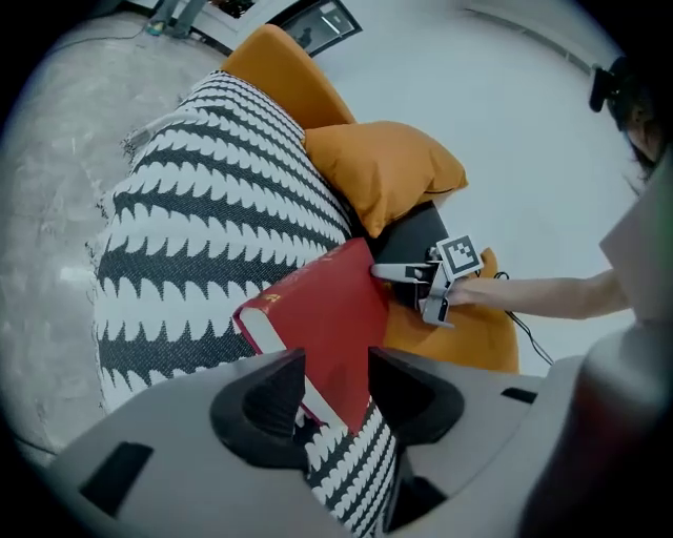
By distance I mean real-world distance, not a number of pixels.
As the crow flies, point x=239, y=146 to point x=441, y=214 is sixty-four centimetres.
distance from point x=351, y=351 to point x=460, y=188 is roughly sixty-eight centimetres
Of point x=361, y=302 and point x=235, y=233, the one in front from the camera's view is point x=235, y=233.
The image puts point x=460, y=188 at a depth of forty-eight centimetres.
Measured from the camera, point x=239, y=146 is seventeen centimetres away.
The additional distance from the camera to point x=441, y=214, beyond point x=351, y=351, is thirty-five centimetres.
